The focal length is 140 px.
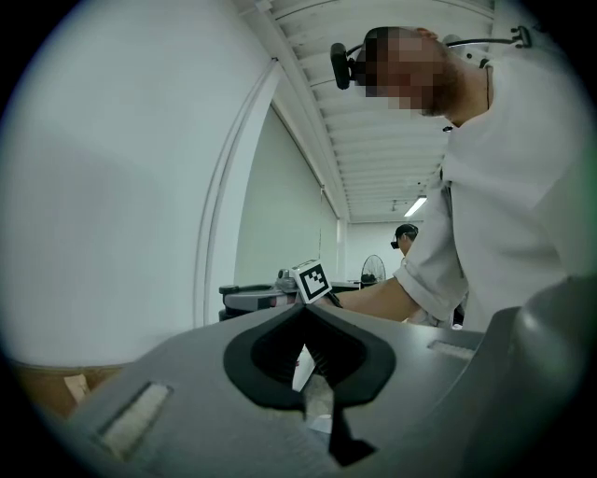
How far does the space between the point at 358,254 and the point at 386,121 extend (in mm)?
3366

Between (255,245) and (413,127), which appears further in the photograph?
(413,127)

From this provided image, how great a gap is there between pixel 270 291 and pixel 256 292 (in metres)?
0.03

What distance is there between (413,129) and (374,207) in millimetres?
2493

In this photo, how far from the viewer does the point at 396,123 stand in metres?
1.27

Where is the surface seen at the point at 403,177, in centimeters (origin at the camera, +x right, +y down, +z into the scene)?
(200.0, -116.3, 226.1)

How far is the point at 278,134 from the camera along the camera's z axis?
3.703 feet

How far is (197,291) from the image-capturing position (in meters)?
0.34

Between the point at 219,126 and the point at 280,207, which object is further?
the point at 280,207

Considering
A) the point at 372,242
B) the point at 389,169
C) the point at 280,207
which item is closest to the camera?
the point at 280,207

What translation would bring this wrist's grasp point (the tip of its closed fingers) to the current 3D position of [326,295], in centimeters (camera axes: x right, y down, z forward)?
(4.9, 7.0, 17.6)

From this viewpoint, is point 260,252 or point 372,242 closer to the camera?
point 260,252

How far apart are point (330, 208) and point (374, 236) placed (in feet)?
6.57

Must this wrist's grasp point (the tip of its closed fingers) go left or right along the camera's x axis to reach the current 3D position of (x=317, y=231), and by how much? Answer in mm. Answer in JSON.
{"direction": "right", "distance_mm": 257}

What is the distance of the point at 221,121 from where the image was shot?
1.329ft

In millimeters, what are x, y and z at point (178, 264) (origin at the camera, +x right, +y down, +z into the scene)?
(-320, 71, 301)

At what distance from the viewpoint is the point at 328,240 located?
2.74 m

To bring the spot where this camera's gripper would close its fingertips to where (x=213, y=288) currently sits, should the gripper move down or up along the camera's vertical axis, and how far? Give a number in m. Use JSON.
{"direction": "down", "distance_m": 0.099}

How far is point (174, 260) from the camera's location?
0.29 meters

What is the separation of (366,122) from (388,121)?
0.939 feet

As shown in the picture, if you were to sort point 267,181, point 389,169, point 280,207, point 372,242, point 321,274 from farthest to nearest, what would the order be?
point 372,242
point 389,169
point 280,207
point 267,181
point 321,274

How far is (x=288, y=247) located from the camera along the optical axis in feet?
4.27

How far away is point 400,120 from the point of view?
1213 millimetres

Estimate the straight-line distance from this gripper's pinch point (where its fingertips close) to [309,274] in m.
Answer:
0.15

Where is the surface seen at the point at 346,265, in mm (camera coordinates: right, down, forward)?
(1340, 809, 3931)

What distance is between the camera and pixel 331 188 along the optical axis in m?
2.54

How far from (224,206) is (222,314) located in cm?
32.8
